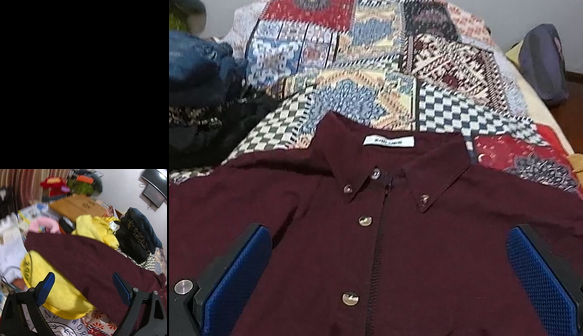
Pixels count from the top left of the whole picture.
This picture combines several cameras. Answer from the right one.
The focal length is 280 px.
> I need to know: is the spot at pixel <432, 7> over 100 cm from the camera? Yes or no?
no
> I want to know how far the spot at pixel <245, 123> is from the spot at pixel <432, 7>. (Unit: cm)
63.8 cm
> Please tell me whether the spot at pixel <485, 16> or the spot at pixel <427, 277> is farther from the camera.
the spot at pixel <485, 16>
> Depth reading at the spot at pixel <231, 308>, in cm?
7.4 cm
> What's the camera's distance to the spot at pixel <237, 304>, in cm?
7.8 cm
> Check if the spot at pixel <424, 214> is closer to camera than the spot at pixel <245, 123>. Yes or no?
yes
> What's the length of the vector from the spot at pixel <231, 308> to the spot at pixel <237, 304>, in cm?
0.4 cm
